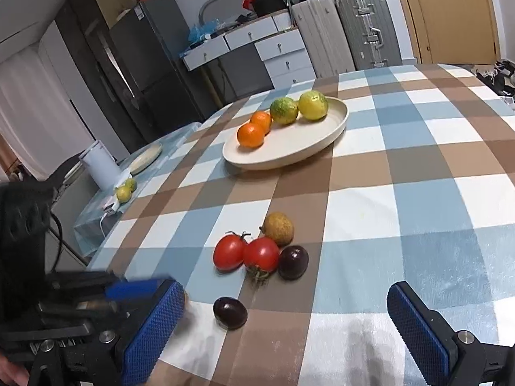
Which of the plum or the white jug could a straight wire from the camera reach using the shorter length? The plum
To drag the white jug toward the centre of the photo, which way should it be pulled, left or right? Right
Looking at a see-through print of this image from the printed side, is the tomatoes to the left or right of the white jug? Right
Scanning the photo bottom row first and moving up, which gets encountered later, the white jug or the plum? The white jug
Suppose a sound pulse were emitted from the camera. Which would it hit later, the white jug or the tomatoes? The white jug
